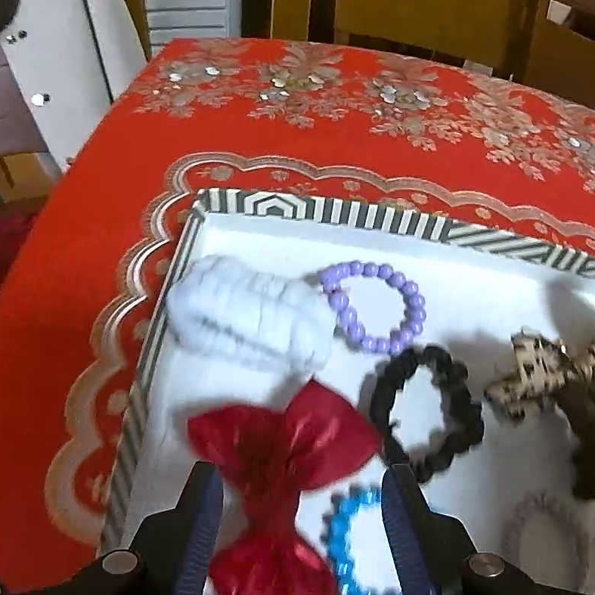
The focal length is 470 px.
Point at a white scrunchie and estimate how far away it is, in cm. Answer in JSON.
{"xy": [261, 320], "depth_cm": 21.6}
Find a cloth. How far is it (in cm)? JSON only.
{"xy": [72, 48], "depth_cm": 52.4}
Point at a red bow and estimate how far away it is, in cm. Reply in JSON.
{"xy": [269, 453], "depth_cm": 19.8}
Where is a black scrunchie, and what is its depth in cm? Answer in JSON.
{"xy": [450, 372], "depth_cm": 23.7}
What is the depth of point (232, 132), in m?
0.339
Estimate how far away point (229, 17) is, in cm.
78.8
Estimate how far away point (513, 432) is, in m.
0.233
